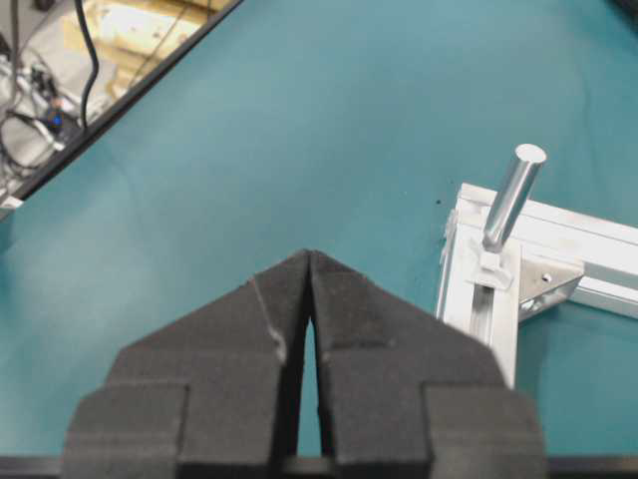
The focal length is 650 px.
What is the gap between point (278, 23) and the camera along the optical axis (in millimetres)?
444

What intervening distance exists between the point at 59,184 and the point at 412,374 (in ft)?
0.91

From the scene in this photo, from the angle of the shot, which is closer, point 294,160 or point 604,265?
point 604,265

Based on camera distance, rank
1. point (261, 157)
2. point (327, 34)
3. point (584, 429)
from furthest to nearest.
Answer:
point (327, 34), point (261, 157), point (584, 429)

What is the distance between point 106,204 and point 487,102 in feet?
0.79

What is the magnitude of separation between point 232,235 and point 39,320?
93 millimetres

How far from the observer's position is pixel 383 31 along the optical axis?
1.485 feet

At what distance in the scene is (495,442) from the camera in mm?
72

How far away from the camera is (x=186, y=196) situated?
0.32m

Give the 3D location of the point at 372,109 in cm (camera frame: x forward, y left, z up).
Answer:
(38.9, -3.4, 8.4)

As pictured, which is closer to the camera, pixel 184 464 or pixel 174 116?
pixel 184 464

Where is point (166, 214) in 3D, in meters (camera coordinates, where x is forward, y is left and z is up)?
(0.313, 0.072, 0.017)

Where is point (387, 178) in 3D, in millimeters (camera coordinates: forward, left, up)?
(349, -39, 38)

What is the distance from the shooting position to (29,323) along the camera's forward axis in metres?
0.26

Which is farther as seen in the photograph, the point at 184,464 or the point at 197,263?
the point at 197,263

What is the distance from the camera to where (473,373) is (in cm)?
8.2

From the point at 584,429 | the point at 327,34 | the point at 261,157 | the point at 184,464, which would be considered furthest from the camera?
the point at 327,34

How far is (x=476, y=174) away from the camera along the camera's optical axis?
358 mm

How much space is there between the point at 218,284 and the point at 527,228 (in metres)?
0.14

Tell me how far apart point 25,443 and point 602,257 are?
246 mm

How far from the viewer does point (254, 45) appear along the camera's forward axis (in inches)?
16.62

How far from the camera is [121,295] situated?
0.28 metres

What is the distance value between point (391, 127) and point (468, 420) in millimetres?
319
